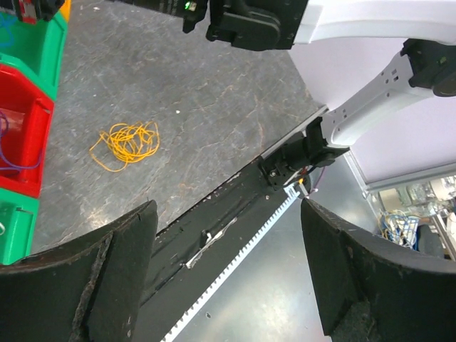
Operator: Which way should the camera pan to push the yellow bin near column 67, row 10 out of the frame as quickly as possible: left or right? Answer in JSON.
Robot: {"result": "right"}
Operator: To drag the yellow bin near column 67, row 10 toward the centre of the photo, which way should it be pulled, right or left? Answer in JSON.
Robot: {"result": "right"}
